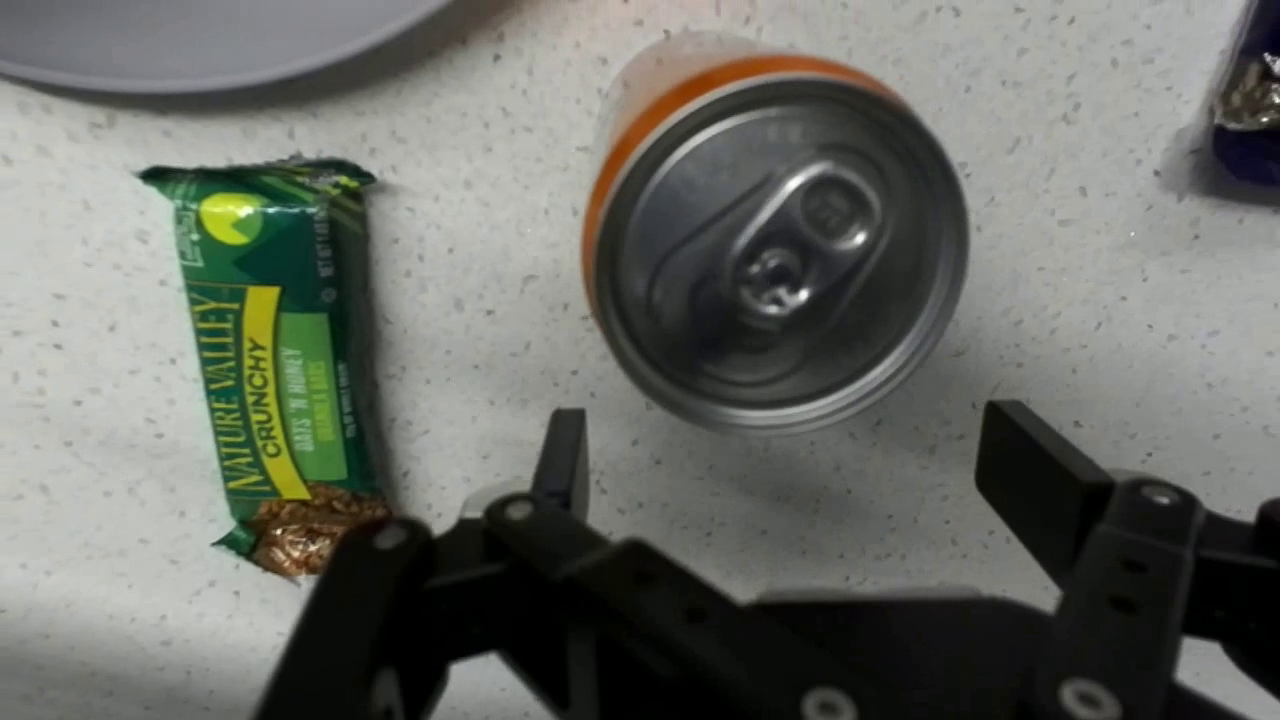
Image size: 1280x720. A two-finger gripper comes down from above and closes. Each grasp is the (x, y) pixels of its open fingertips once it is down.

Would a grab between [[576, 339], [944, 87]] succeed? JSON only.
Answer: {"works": true}

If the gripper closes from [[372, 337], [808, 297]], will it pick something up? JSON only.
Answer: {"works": false, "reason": "finger_hits_object"}

